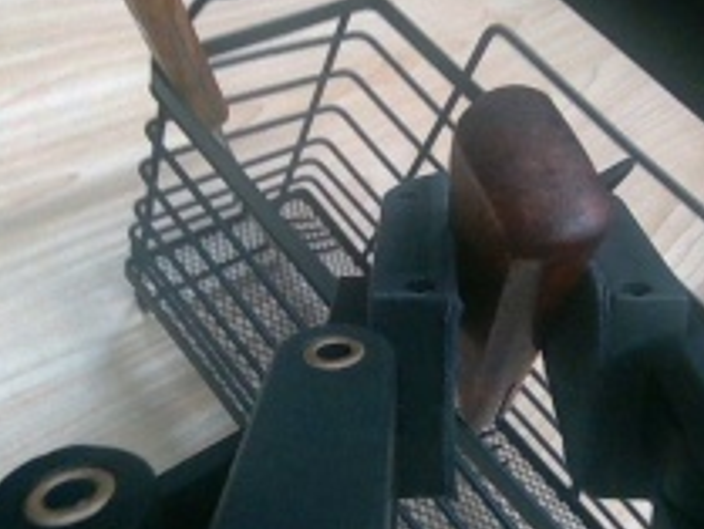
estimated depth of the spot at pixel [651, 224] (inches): 16
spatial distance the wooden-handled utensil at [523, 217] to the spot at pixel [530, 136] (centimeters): 1
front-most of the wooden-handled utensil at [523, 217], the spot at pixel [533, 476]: wooden-handled utensil at [523, 217]
